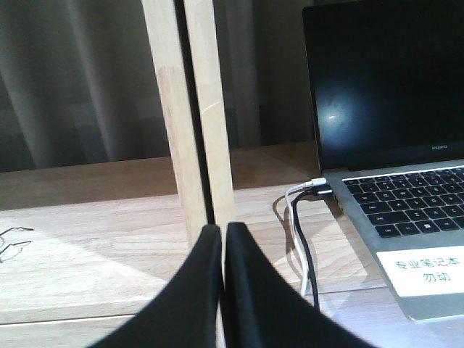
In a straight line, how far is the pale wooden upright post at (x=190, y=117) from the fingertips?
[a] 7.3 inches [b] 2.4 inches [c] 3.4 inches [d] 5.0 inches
d
